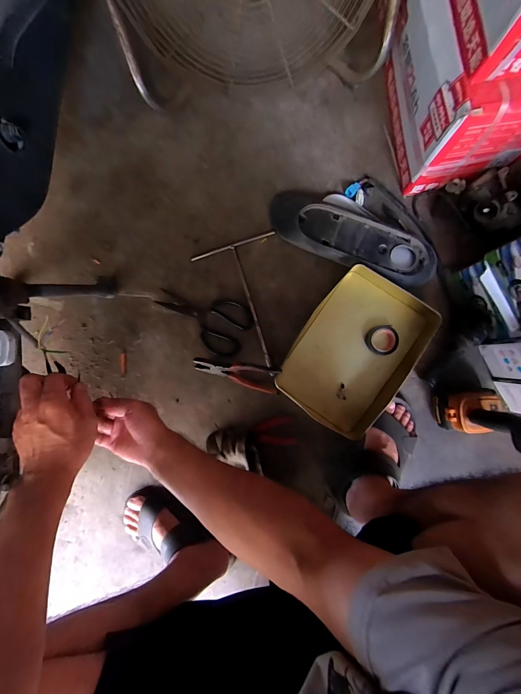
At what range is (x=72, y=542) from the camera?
0.65 metres

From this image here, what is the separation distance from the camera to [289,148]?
2.161ft

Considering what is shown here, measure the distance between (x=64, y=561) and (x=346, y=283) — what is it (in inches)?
34.65

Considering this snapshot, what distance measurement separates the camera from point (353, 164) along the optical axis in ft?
2.12

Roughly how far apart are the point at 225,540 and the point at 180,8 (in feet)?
2.56

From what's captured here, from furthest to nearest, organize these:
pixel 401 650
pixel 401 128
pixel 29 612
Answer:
pixel 401 128 > pixel 29 612 > pixel 401 650

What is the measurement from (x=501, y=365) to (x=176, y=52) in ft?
2.79

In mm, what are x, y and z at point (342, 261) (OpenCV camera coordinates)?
(169, -175, 586)

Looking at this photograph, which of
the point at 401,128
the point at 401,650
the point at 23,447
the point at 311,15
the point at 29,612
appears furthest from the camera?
the point at 401,128

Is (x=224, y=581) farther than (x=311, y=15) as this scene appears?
Yes

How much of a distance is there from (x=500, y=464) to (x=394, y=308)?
14.98 inches

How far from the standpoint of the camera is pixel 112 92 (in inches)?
26.86

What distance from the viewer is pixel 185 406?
2.111ft

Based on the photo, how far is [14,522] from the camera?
0.27 m

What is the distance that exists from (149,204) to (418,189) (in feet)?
1.97

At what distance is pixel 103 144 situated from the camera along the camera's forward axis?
0.68m

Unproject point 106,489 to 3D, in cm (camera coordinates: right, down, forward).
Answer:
(-34.9, 32.3, 64.7)

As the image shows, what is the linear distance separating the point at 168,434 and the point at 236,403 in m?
0.24

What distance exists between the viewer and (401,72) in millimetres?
575

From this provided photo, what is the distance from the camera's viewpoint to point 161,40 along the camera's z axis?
489 millimetres

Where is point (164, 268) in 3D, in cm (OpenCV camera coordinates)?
(-21.9, -17.9, 64.8)

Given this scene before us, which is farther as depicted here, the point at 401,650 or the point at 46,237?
the point at 46,237

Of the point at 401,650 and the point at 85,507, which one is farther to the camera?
the point at 85,507
